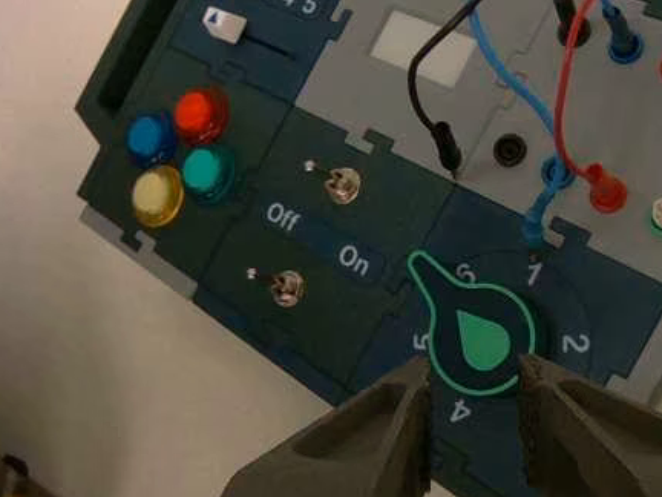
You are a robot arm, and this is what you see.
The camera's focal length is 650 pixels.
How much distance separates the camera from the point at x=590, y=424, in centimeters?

9.1

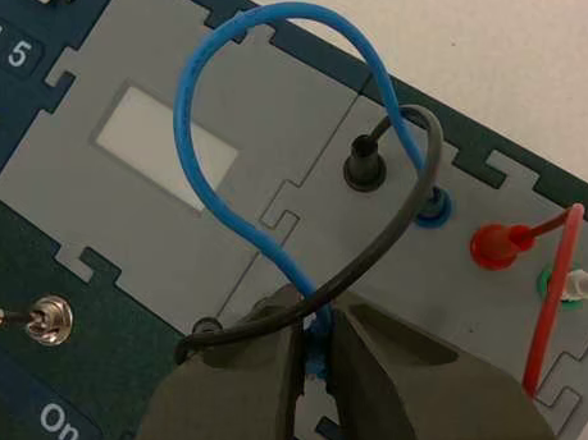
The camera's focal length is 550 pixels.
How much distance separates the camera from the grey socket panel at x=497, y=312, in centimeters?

16.8

